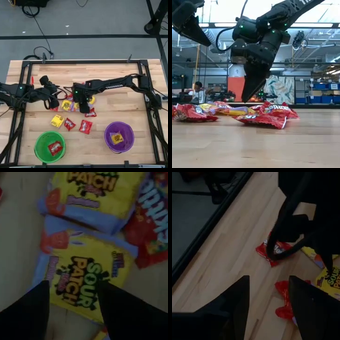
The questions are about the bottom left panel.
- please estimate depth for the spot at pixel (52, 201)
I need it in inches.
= 5.3
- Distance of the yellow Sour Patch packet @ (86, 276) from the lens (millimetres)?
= 127
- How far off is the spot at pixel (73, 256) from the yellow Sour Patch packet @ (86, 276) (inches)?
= 0.7
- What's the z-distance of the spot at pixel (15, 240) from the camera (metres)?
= 0.149
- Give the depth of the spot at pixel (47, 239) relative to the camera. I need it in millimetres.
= 134
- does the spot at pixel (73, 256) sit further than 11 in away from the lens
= No
